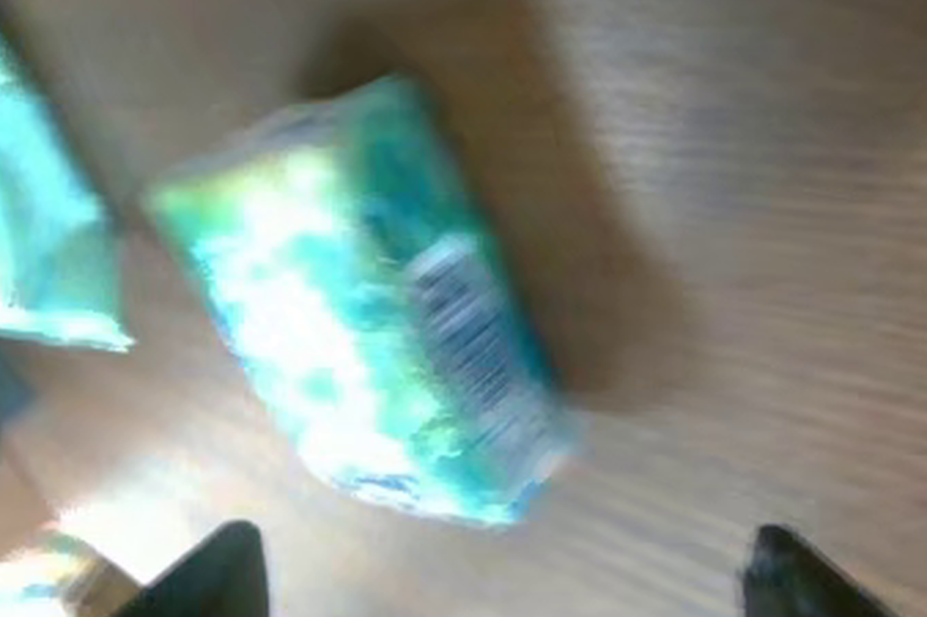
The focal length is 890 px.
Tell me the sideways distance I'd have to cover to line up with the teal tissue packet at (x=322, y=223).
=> left 2.6 centimeters
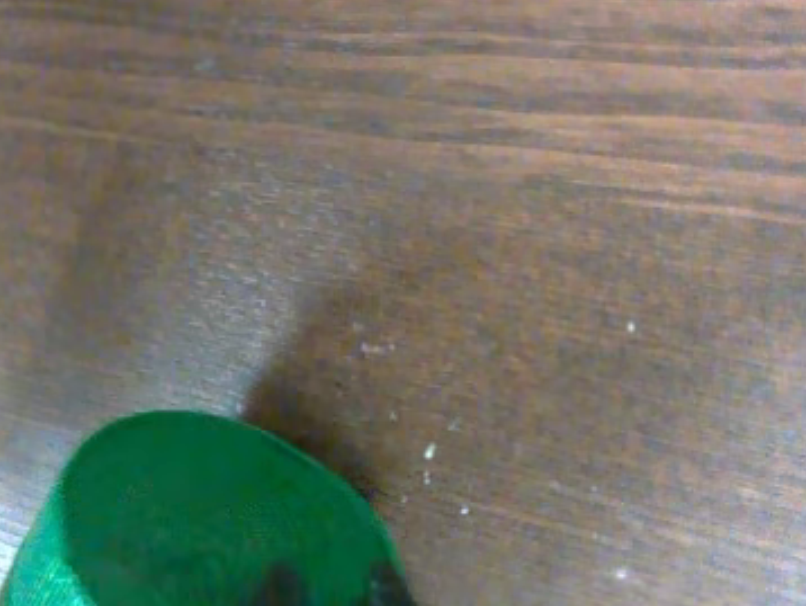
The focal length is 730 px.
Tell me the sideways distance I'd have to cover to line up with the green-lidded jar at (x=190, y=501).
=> left 2.2 centimeters
